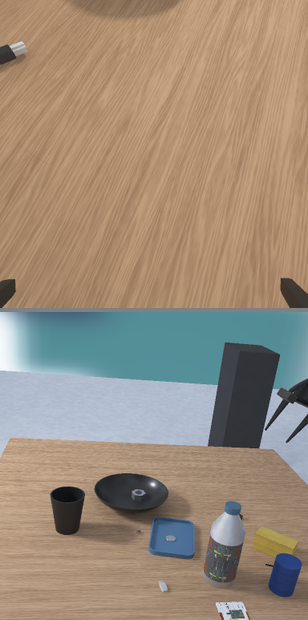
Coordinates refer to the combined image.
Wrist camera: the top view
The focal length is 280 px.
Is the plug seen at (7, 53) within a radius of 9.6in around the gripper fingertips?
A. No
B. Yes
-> A
